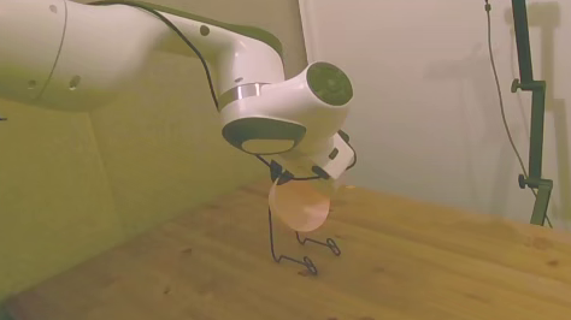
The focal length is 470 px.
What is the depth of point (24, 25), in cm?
40.5
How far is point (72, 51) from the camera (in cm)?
43.2
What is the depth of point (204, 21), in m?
0.608
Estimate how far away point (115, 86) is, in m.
0.473
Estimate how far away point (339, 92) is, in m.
0.616
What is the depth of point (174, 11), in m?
0.577
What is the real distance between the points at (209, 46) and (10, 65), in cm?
24.8
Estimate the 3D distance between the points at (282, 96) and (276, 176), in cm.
30.0
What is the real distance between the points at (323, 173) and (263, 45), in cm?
21.7
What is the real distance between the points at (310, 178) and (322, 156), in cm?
8.3
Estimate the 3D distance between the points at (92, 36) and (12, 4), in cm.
6.6
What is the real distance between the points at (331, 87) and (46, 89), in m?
0.314
